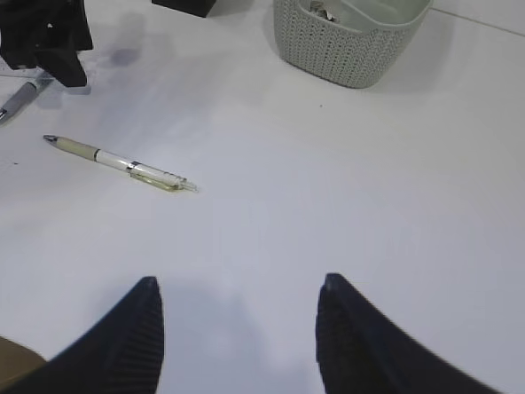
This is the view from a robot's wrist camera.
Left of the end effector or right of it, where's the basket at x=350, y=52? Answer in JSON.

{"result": "right"}

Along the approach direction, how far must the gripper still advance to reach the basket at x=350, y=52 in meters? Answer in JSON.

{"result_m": 0.356}

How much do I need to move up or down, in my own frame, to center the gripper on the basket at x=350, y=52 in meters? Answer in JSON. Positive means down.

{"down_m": -0.022}

